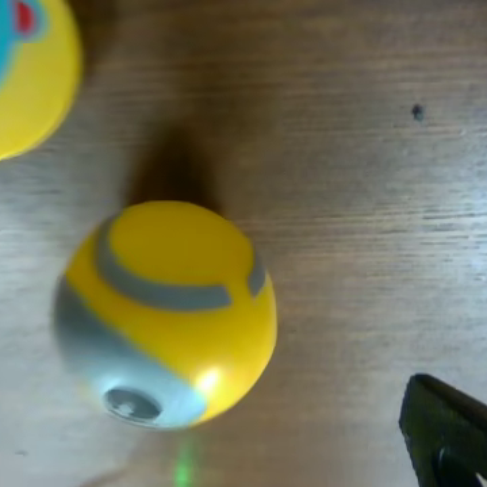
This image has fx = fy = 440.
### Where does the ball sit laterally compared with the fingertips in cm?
About 0.6 cm to the left, I think.

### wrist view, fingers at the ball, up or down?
Up, in the image.

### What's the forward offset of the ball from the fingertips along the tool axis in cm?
0.7 cm along the approach axis.

